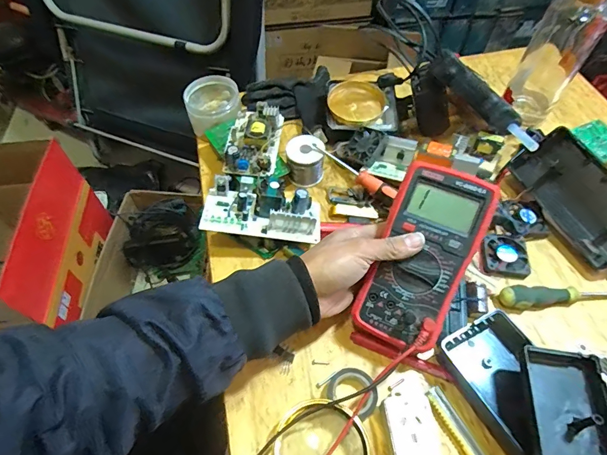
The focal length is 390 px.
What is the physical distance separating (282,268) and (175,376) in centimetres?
12.8

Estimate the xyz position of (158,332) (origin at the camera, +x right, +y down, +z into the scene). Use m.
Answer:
(-0.116, 0.084, 0.305)

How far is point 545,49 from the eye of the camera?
553 mm

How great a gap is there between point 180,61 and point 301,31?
0.54 m

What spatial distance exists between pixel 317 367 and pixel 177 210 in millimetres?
696

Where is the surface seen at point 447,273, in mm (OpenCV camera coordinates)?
(140, 45, 398)

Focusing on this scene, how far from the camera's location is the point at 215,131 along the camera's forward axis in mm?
582

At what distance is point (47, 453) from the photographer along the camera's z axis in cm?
25.4

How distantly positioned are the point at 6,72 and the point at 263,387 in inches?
53.07

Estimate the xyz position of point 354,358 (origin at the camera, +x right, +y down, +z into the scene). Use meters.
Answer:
(0.055, 0.143, 0.435)

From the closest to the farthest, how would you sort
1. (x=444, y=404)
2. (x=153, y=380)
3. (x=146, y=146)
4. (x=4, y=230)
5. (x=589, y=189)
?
(x=153, y=380) < (x=444, y=404) < (x=589, y=189) < (x=4, y=230) < (x=146, y=146)

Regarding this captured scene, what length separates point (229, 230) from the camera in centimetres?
47.5

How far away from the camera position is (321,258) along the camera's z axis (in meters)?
0.37

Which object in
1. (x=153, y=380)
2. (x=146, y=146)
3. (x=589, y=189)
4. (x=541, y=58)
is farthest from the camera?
(x=146, y=146)

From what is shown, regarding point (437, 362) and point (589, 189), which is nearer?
point (437, 362)

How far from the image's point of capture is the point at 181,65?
84.3 centimetres

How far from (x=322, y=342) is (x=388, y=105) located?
1.183ft

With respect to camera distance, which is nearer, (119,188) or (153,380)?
(153,380)

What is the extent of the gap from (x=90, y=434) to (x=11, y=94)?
139.8 cm

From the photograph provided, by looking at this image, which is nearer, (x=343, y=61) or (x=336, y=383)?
(x=336, y=383)

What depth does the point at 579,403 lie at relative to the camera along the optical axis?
1.206 ft

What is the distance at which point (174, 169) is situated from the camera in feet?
3.81

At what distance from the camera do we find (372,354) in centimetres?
43.7
